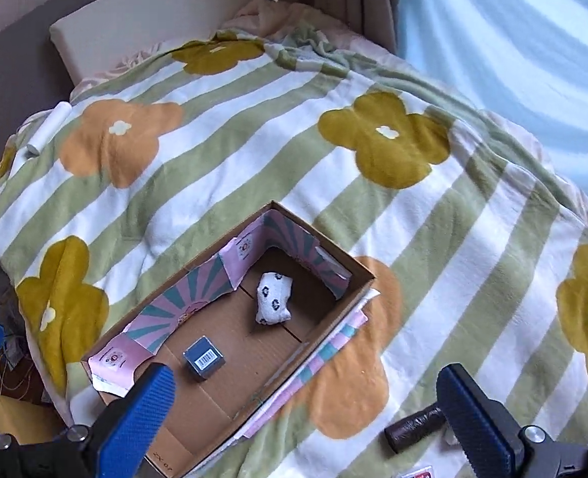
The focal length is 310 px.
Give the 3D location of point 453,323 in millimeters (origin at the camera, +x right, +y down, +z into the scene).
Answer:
(240, 121, 408)

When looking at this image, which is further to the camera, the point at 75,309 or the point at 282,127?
the point at 282,127

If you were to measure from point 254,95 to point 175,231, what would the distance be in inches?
15.39

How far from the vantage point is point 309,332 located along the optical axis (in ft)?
1.33

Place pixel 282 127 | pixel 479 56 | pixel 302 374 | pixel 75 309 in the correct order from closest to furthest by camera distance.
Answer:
pixel 302 374 < pixel 75 309 < pixel 282 127 < pixel 479 56

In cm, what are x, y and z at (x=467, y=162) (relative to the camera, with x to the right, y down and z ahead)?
(34.5, -16.5, 54.6)

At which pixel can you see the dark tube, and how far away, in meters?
(414, 426), 0.324 meters

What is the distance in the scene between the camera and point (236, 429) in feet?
0.83

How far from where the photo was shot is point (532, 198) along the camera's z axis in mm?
490

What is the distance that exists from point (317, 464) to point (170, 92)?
801 millimetres

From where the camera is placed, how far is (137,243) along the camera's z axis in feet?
1.64

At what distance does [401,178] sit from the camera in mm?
513

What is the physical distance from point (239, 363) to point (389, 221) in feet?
1.04

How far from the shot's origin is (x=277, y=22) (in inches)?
33.73

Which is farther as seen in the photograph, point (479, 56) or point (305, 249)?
point (479, 56)

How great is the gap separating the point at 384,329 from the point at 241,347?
20.2 centimetres

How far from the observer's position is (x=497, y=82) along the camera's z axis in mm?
737

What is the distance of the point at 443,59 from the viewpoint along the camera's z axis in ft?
2.71
